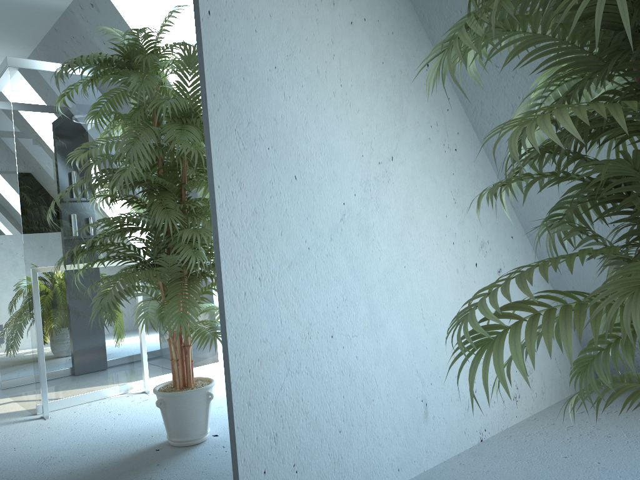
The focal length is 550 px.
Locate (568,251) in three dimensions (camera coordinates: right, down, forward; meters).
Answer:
(1.12, 0.05, 2.51)

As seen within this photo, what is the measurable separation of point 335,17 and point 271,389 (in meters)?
1.23

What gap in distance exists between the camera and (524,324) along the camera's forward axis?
8.31 ft

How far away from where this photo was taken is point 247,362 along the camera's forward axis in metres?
1.57

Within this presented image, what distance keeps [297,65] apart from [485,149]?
1.03 meters

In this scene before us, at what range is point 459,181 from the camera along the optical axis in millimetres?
2276

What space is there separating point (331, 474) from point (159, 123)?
118 centimetres

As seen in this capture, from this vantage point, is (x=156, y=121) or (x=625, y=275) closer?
(x=625, y=275)

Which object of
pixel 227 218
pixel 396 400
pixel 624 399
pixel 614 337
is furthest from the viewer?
pixel 624 399

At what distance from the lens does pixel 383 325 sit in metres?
1.94

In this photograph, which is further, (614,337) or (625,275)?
(614,337)

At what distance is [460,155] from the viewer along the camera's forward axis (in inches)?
90.3

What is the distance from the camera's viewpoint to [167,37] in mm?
1490

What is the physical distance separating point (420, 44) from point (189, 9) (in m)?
0.99

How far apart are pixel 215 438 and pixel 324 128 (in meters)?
1.00

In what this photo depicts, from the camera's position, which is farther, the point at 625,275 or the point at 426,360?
the point at 426,360

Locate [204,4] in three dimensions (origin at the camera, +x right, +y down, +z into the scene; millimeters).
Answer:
(-324, -659, 1548)

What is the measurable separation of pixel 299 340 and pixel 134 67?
0.90 meters

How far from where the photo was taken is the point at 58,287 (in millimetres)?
1276

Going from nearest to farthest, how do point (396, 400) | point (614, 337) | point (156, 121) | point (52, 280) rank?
point (614, 337)
point (52, 280)
point (156, 121)
point (396, 400)

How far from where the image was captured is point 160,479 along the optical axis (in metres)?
1.41

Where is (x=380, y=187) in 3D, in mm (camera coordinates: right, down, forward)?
(214, -187, 1968)

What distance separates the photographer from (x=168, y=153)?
1.47 m
